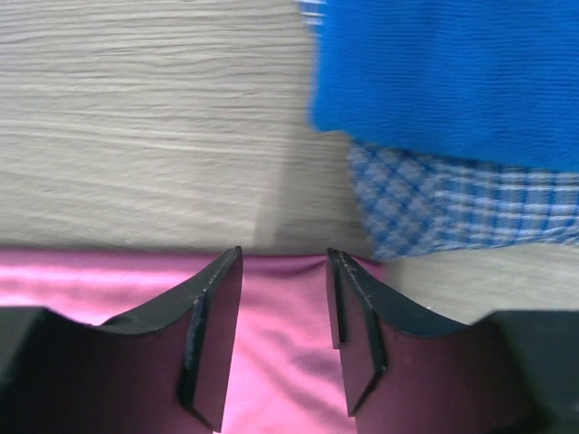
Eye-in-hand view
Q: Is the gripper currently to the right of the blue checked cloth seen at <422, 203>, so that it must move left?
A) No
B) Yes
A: A
